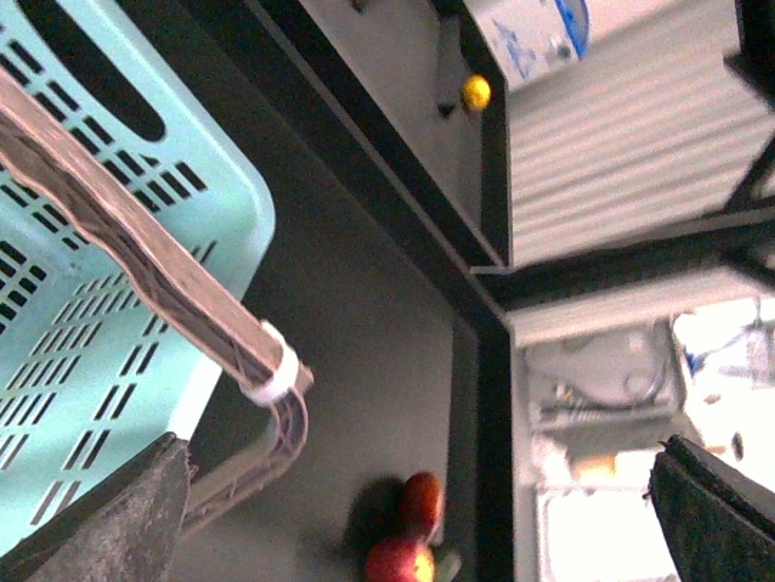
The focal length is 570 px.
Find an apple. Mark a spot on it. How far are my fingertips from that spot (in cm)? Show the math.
Where the fingertips would meet: pixel (414, 451), depth ≈ 10.2 cm
Apple: pixel (398, 564), depth ≈ 65.2 cm
Ahead = object depth - fingertip depth = 65.2 - 10.2 = 55.0 cm
Right of the fingertips ≈ 3.0 cm
Down from the fingertips ≈ 24.6 cm
Distance = sqrt(ahead^2 + right^2 + down^2) = sqrt(55.0^2 + 3.0^2 + 24.6^2) = 60.3 cm
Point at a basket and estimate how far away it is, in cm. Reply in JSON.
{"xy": [45, 374], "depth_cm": 37.1}
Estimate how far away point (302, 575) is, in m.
0.589
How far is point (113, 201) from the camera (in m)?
0.155
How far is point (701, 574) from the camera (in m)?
0.087
